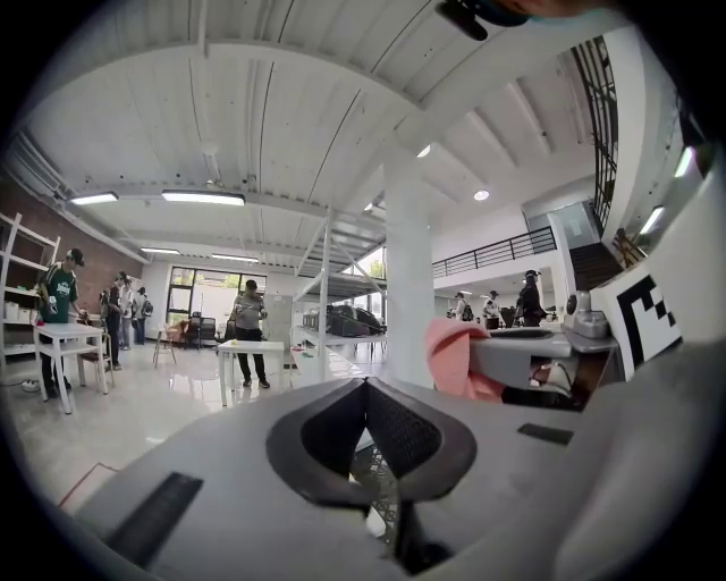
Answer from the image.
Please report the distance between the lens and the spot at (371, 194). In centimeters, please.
196 cm.

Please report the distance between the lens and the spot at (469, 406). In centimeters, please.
6 cm.

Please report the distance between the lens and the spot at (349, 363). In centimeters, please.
194 cm.

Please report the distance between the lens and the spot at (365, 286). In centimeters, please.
147 cm.

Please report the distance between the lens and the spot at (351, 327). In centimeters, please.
120 cm.

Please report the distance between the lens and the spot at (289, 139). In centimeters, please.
135 cm.

